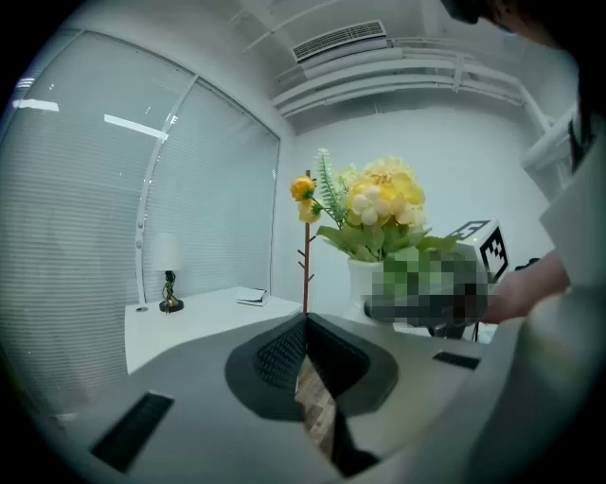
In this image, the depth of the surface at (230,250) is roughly 102.0 centimeters.
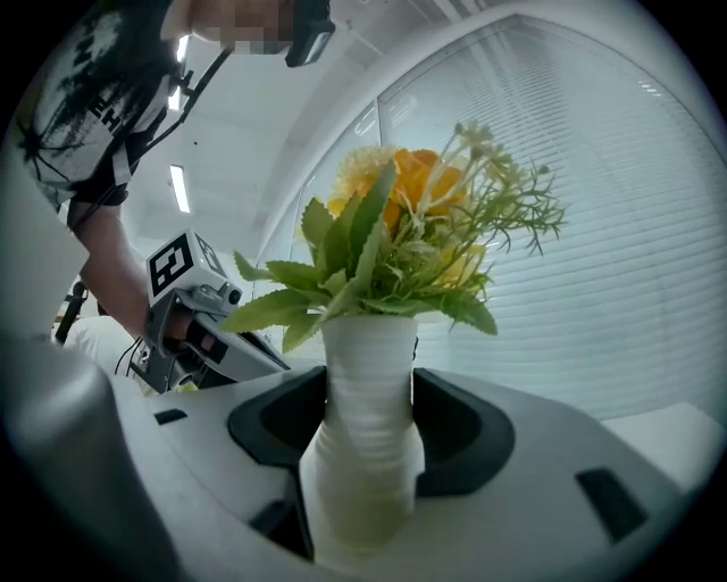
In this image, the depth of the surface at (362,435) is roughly 7.4 centimeters.
